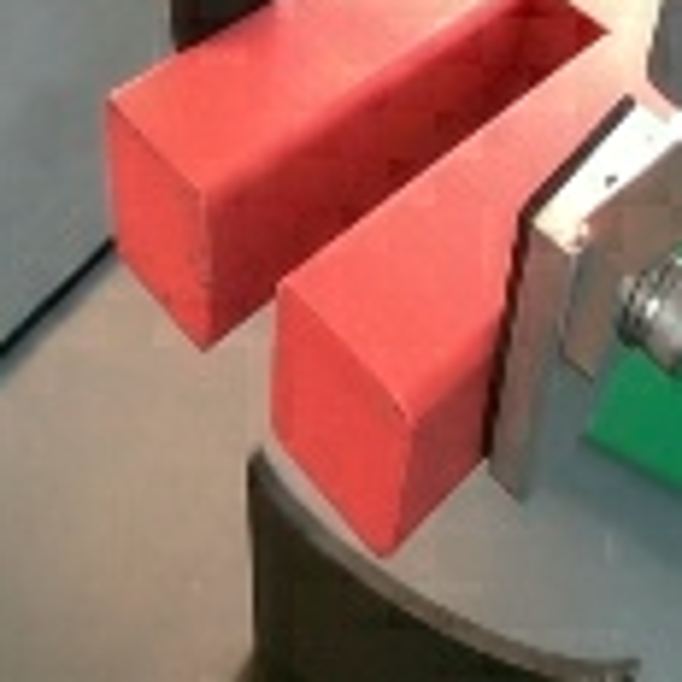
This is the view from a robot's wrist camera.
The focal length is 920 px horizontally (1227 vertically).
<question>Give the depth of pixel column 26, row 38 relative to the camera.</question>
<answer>about 18.1 in</answer>
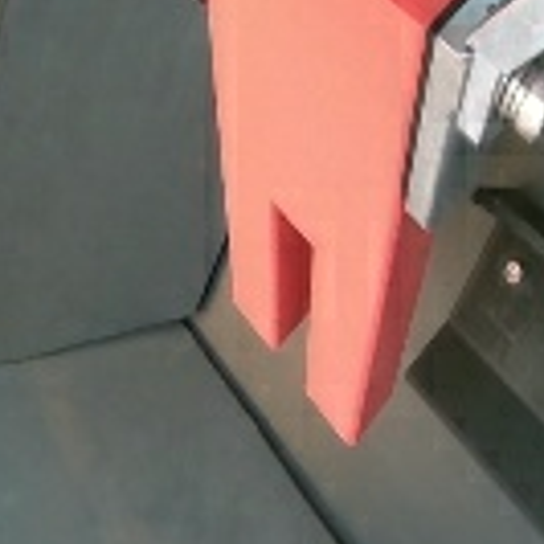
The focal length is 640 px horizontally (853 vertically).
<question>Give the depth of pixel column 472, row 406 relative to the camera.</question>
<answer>about 15.1 in</answer>
